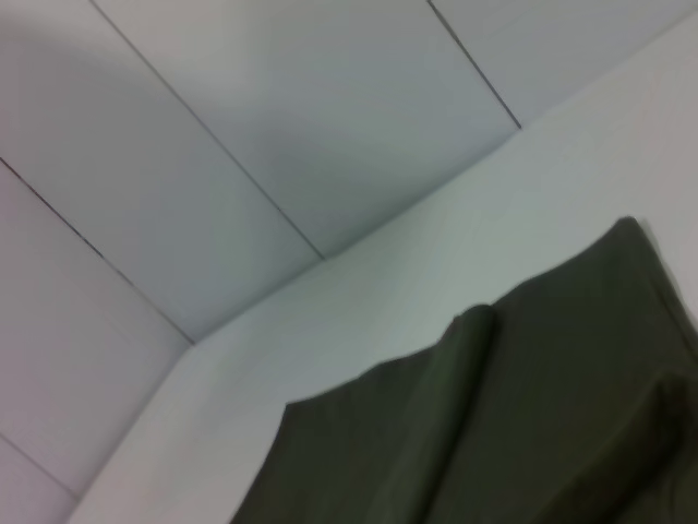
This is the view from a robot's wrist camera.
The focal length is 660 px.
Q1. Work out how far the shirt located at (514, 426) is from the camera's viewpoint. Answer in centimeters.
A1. Roughly 44.7 cm.

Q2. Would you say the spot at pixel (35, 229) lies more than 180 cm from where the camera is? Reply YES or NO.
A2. NO.

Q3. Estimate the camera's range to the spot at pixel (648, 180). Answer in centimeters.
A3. Roughly 58.5 cm.

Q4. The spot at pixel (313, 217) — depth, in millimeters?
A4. Roughly 1091 mm.

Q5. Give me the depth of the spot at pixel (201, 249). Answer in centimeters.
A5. Roughly 118.1 cm.

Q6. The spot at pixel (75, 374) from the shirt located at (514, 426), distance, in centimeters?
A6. Roughly 90.5 cm.

